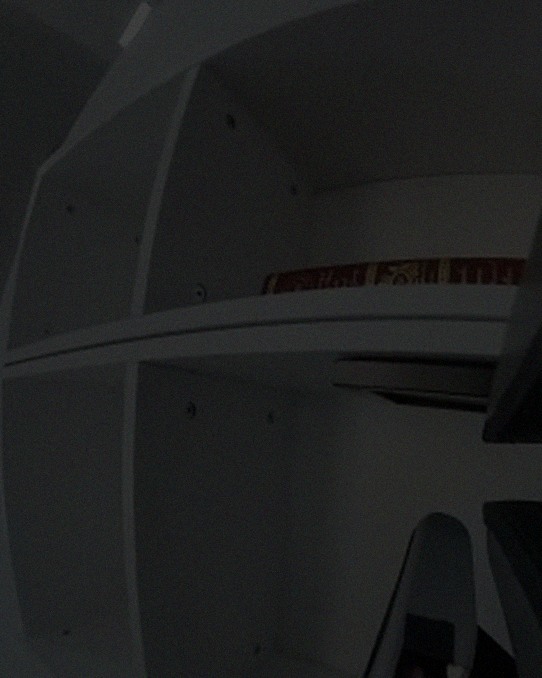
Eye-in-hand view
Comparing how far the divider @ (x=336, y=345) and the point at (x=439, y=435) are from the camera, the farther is the point at (x=439, y=435).
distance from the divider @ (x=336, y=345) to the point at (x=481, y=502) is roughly 28.2 cm
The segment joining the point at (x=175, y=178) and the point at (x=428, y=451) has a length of 36.5 cm.
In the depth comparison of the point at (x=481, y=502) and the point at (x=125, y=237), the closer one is the point at (x=481, y=502).
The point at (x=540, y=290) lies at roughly 6.9 cm from the camera.
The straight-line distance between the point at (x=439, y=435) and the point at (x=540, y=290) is 32.8 cm.
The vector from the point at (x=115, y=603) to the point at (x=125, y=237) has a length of 64.1 cm.
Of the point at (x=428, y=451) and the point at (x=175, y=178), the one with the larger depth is the point at (x=428, y=451).
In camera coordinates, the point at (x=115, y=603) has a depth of 47.5 cm.
